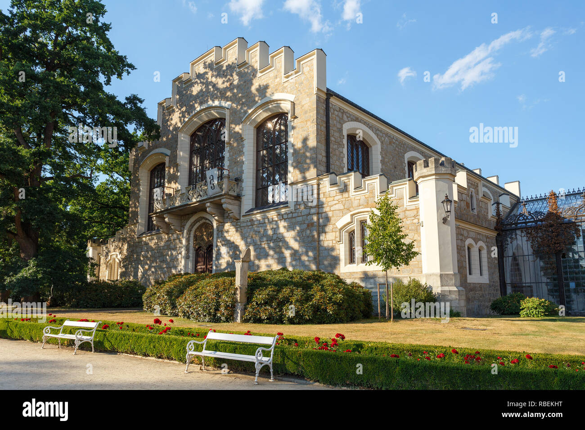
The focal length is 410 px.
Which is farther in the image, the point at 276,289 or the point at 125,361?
the point at 276,289

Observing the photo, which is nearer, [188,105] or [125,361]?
[125,361]

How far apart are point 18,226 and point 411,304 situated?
2007 centimetres

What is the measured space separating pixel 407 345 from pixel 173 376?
4.29m

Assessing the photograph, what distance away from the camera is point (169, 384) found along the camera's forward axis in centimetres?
664

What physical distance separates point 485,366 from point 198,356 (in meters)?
5.53

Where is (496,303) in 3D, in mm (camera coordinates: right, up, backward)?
(8415, -3665, -16938)

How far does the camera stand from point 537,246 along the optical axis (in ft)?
61.7

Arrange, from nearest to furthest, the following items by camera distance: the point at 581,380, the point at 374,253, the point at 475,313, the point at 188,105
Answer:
the point at 581,380 < the point at 374,253 < the point at 475,313 < the point at 188,105

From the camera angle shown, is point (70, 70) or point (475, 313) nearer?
point (475, 313)

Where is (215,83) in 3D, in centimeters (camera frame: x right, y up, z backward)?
(-449, 766, -2389)

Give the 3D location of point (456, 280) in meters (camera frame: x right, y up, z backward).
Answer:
(5.56, -2.24, -13.96)

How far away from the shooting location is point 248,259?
13.8m

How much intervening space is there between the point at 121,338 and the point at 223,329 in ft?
8.79

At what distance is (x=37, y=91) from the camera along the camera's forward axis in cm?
2050

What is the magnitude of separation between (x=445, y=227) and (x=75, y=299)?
19740 millimetres

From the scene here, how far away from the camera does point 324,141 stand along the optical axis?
1889cm

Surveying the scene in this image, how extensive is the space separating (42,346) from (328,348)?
26.7 ft

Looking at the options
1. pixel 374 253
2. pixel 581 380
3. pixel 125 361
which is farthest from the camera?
pixel 374 253

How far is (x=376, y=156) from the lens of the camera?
22.1m

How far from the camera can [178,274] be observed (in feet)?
69.8

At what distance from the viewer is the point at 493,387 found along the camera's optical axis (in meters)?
5.63

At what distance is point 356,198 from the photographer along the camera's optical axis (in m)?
16.7
